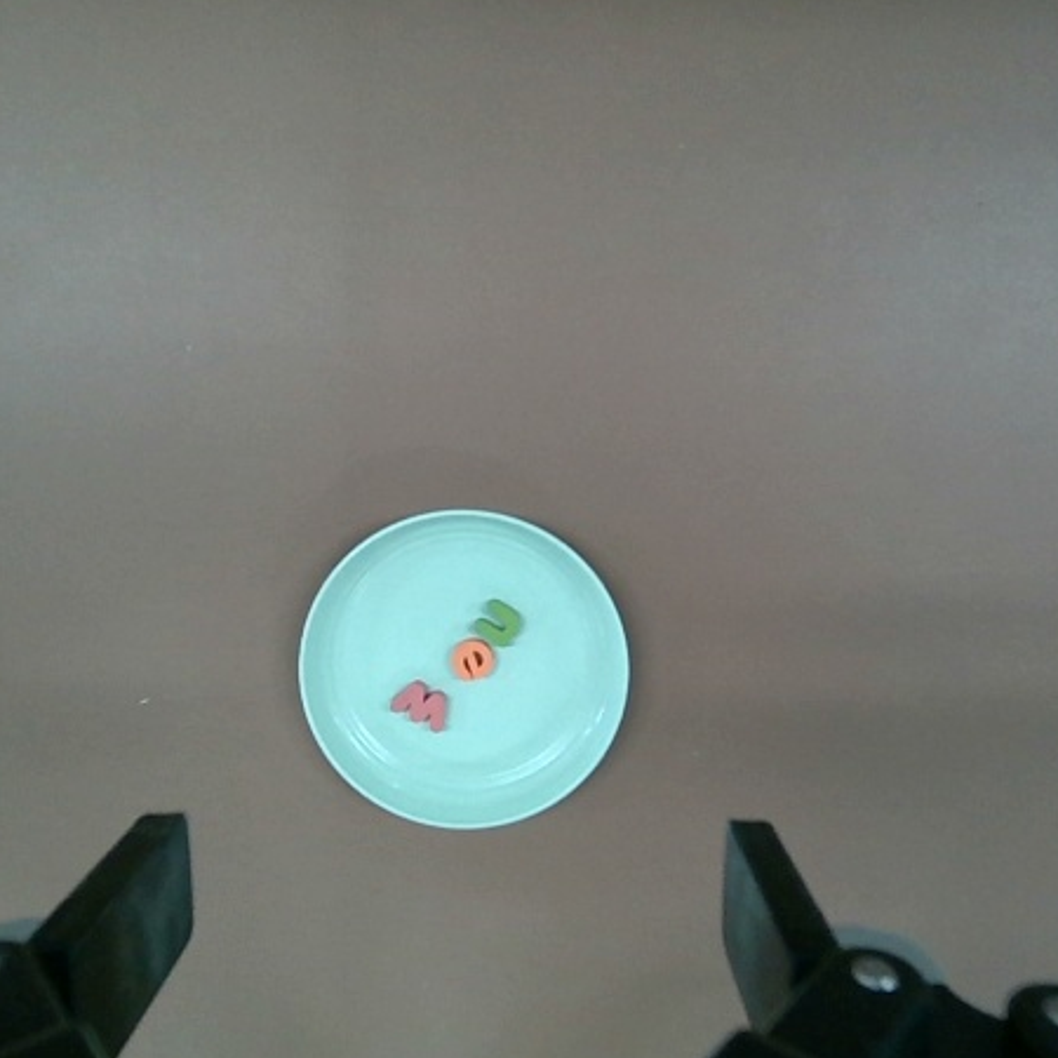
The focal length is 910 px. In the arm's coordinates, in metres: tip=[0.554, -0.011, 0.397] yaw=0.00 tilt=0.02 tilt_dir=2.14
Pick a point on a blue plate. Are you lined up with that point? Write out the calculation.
Blue plate: pixel (532, 727)
Where the gripper would land: (507, 542)
Offset right in the picture ≈ 0.013 m
Offset up in the picture ≈ -0.119 m
Picture right, in the arm's axes = (cos(yaw), sin(yaw)) = (cos(0.00), sin(0.00)) = (1.000, 0.000)
Picture up, in the arm's axes = (-sin(yaw), cos(yaw)) = (0.000, 1.000)
Move = offset right × picture right + offset up × picture up = 0.013 × (1.000, 0.000) + (-0.119) × (0.000, 1.000) = (0.013, -0.119) m
Target = tip + move = (0.554, -0.011) + (0.013, -0.119) = (0.567, -0.130) m
Length of the move = √(0.013² + (-0.119)²) = 0.120 m
Lined up (within 0.02 m)? 0.120 ≥ 0.02, so no
